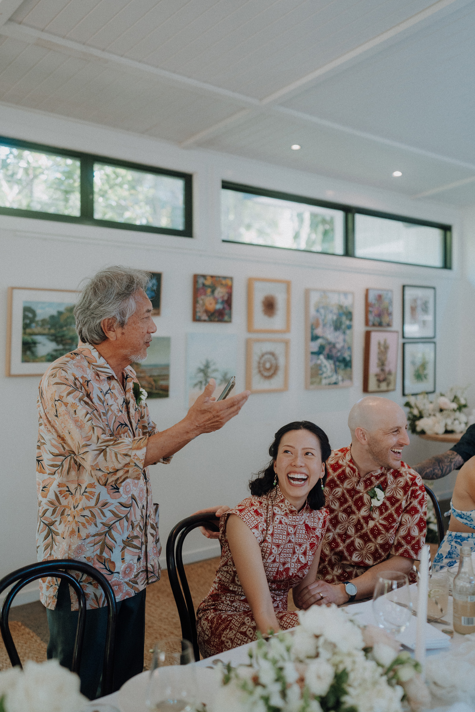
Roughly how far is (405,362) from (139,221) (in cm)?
313

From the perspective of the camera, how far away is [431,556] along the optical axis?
2930 mm

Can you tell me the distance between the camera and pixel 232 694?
2.92 feet

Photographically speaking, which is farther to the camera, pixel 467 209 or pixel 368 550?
pixel 467 209

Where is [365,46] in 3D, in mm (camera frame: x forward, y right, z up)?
(2672, 596, 1447)

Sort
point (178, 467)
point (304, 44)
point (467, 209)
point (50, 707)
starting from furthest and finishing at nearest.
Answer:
point (467, 209) > point (178, 467) > point (304, 44) > point (50, 707)

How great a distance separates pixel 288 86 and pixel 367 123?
0.85m

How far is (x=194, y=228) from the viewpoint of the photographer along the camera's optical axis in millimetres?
4285

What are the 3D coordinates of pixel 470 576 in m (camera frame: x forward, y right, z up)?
(1.53, 0.62, -0.59)

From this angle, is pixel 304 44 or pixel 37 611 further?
pixel 37 611

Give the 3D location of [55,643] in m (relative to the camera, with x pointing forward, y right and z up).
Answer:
(1.88, -0.60, -0.94)

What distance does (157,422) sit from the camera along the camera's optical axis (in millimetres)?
4086

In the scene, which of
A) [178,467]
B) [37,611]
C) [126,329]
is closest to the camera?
[126,329]

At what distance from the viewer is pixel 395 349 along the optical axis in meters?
5.64

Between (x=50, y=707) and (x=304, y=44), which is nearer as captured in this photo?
(x=50, y=707)

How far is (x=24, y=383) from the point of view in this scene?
357cm

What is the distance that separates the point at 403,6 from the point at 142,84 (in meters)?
1.43

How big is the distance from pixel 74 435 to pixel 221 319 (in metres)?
2.70

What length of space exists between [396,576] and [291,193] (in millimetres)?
4046

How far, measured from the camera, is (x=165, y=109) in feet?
11.4

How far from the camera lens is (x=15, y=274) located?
11.5 ft

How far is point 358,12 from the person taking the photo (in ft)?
7.88

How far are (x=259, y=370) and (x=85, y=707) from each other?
3.64 metres
